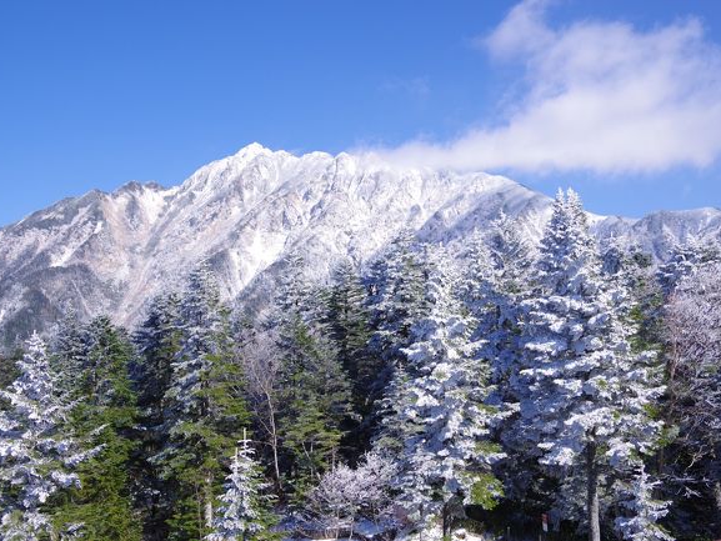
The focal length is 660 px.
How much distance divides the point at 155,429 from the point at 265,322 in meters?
24.1

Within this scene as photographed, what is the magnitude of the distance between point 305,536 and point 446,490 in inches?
580

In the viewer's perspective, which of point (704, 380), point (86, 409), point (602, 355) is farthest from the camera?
point (86, 409)

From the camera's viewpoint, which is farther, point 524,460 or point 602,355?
point 524,460

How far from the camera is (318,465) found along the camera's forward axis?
3929 cm

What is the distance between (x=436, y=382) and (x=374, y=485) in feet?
36.5

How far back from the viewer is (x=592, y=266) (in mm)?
26445

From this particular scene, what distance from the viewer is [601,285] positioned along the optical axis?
85.5 feet

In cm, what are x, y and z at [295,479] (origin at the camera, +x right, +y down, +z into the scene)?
(-389, 1250, 3931)

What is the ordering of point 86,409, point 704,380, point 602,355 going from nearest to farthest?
point 602,355, point 704,380, point 86,409

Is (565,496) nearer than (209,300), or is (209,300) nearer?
(565,496)

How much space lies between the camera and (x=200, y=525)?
33086mm

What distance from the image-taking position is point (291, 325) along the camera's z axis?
43914 millimetres

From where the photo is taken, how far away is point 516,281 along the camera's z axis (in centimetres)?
3616

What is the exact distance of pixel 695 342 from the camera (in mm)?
32109

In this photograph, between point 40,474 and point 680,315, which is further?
point 680,315

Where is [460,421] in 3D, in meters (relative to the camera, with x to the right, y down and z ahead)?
(4.10, 6.20, 26.82)

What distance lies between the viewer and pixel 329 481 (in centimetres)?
3518

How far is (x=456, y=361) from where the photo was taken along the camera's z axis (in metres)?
27.3

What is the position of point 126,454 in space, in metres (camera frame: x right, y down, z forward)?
(-13.59, 10.69, 38.35)

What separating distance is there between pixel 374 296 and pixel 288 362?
11.9 metres

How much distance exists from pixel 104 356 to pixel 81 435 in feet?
34.6

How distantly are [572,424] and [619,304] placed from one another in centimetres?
612
